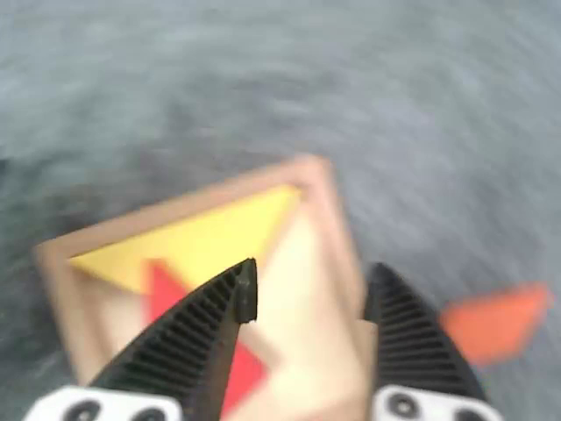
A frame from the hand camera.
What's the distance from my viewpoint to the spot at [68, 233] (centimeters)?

About 17.0 centimeters.

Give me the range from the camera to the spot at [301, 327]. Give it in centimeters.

Estimated at 17.9 centimeters.

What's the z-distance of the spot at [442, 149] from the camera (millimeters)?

191 millimeters or so.

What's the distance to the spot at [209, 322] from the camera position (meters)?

0.098 meters or so.

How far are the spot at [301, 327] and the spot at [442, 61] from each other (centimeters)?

Roughly 14.2 centimeters.

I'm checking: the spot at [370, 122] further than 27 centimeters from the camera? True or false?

False.

